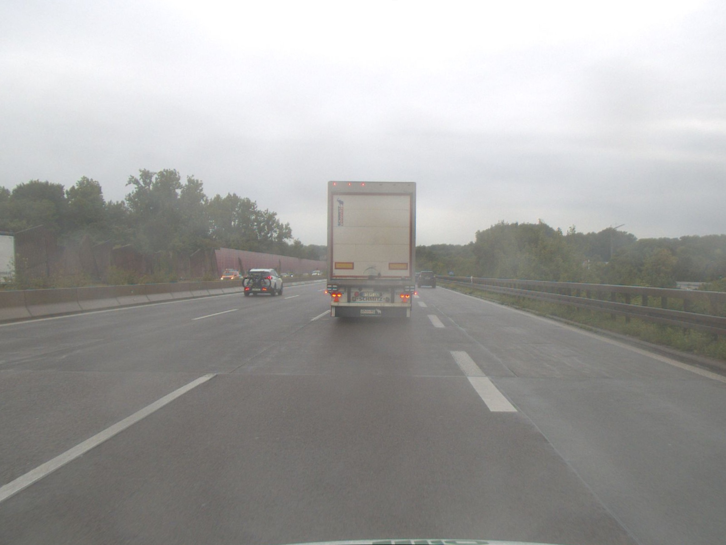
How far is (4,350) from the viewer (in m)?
13.9

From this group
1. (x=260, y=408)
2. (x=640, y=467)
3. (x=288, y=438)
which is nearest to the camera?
(x=640, y=467)

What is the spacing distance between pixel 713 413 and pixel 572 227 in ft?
171

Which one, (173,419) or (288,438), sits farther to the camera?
(173,419)

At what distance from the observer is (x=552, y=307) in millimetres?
25772

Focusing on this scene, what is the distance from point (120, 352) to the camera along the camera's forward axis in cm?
1368

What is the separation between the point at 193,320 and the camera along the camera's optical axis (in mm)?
22076

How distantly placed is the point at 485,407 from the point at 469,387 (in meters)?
1.36

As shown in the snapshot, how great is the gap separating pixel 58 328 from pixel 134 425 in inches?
495

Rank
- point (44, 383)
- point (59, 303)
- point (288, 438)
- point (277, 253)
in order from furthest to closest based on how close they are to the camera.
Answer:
point (59, 303)
point (277, 253)
point (44, 383)
point (288, 438)

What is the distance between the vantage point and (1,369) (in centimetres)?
1122

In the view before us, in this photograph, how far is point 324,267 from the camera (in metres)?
20.5

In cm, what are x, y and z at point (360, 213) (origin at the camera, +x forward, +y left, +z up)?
(2052, 6, 157)

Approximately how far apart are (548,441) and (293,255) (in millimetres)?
14455

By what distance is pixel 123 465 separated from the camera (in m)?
5.84

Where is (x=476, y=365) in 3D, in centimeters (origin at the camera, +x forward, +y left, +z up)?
(1185, -185, -144)

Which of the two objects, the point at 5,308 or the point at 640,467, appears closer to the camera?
the point at 640,467

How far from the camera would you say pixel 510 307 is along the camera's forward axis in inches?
1234

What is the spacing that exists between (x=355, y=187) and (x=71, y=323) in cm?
865

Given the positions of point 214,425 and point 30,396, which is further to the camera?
point 30,396

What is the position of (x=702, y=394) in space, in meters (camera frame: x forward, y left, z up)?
(9.20, -4.33, -1.48)

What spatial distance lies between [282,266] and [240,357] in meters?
7.74

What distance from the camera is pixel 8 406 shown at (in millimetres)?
8369
